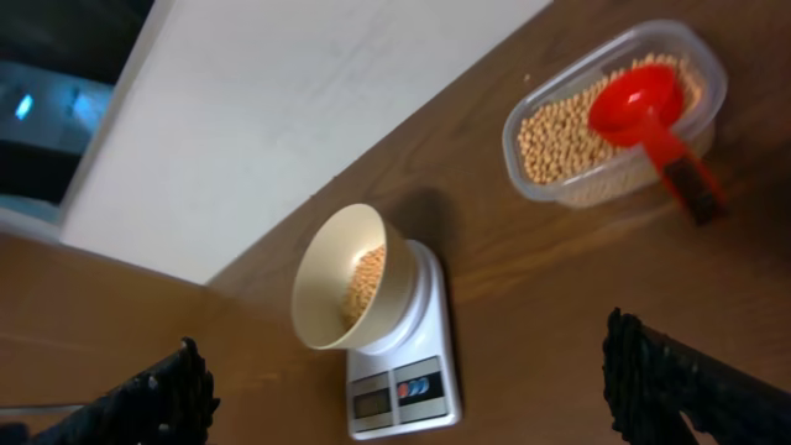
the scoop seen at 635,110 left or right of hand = right
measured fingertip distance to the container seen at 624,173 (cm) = 28.2
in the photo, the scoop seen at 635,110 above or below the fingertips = above
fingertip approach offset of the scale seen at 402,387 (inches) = 9.4
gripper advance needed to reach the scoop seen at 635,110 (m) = 0.250
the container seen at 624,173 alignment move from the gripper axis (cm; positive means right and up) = [17.5, -2.2]
